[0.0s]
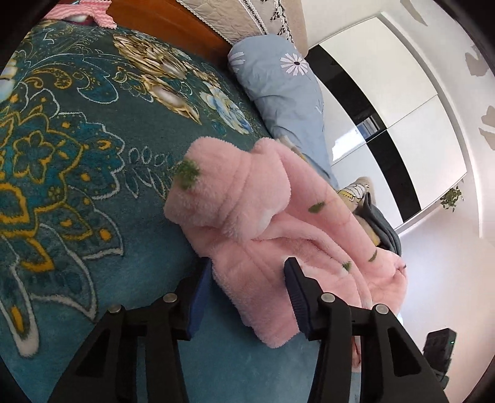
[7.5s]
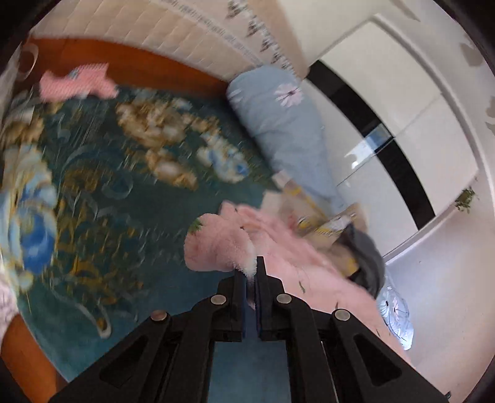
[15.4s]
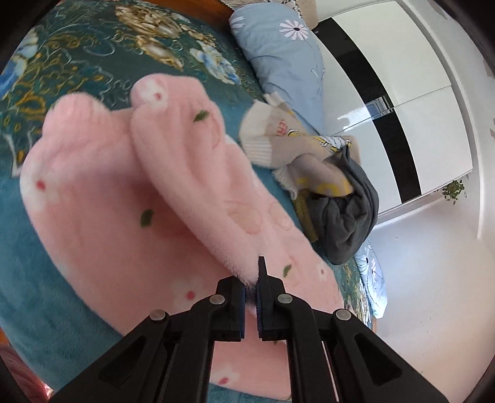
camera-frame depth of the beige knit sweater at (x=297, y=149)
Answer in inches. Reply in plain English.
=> Approximately 13.2 in.
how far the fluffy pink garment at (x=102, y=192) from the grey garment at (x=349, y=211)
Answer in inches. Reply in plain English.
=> Around 15.8 in.
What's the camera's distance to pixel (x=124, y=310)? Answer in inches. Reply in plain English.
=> About 3.8 in.
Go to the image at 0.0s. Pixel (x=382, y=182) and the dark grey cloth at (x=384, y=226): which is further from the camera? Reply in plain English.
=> Pixel (x=382, y=182) is the farther one.
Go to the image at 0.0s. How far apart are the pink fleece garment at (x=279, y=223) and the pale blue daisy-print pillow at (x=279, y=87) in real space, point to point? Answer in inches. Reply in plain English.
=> It's about 27.2 in.
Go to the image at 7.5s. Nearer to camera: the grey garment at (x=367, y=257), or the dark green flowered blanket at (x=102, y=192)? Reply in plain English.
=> Should be the dark green flowered blanket.
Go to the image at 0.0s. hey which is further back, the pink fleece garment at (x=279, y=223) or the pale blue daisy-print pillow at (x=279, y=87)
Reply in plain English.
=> The pale blue daisy-print pillow is the more distant one.
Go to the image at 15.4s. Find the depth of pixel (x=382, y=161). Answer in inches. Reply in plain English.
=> The depth is 59.8 in.
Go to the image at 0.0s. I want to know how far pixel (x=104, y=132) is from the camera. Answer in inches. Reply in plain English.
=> The depth is 4.5 in.
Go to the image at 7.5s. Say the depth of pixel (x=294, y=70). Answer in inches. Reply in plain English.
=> Its depth is about 41.9 in.
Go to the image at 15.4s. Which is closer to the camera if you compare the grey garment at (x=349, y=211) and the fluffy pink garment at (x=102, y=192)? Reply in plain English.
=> It's the fluffy pink garment.
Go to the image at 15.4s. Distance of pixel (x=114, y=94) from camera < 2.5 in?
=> No.
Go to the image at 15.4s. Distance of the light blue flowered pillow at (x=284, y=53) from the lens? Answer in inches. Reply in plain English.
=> Maybe 21.2 in.
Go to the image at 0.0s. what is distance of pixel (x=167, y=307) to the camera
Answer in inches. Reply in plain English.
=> Pixel (x=167, y=307) sits about 2.7 in away.
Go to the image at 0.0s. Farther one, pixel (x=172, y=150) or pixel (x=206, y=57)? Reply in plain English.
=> Probably pixel (x=206, y=57).
